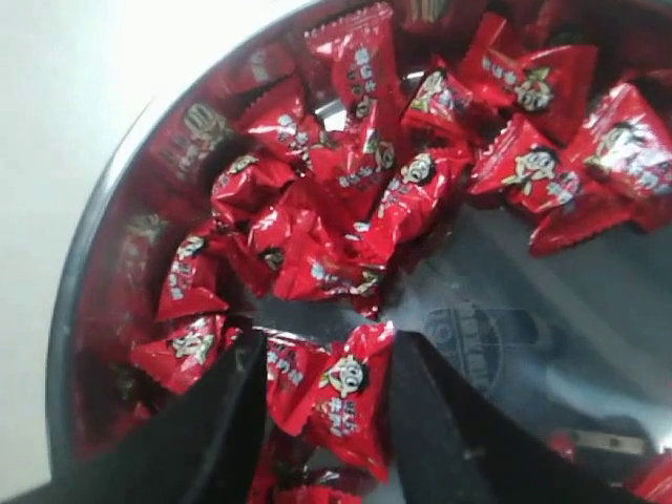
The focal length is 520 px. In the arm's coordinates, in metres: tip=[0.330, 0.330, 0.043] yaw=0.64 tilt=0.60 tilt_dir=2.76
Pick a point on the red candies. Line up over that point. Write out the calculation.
Red candies: pixel (338, 390)
Where the gripper would land: (370, 355)
Offset right in the picture ~ -0.009 m
Offset up in the picture ~ -0.011 m
Picture right, in the arm's axes = (cos(yaw), sin(yaw)) = (cos(0.64), sin(0.64)) = (0.802, 0.597)
Picture up, in the arm's axes = (-sin(yaw), cos(yaw)) = (-0.597, 0.802)
Move = offset right * picture right + offset up * picture up = -0.009 * (0.802, 0.597) + (-0.011) * (-0.597, 0.802) = (-0.001, -0.014) m
New position = tip + move = (0.330, 0.330) + (-0.001, -0.014) = (0.329, 0.316) m
Distance to move = sqrt((-0.001)**2 + (-0.014)**2) = 0.014 m
Lined up before moving (within 0.02 m)? 0.014 < 0.02, so yes
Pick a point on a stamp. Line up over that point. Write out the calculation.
Stamp: pixel (473, 348)
Where the gripper would land: (370, 355)
Offset right in the picture ~ 0.029 m
Offset up in the picture ~ 0.002 m
Picture right, in the arm's axes = (cos(yaw), sin(yaw)) = (cos(0.64), sin(0.64)) = (0.802, 0.597)
Picture up, in the arm's axes = (-sin(yaw), cos(yaw)) = (-0.597, 0.802)
Move = offset right * picture right + offset up * picture up = 0.029 * (0.802, 0.597) + 0.002 * (-0.597, 0.802) = (0.022, 0.019) m
New position = tip + move = (0.330, 0.330) + (0.022, 0.019) = (0.352, 0.349) m
Distance to move = sqrt(0.022**2 + 0.019**2) = 0.029 m
Lined up before moving (within 0.02 m)? 0.029 >= 0.02, so no
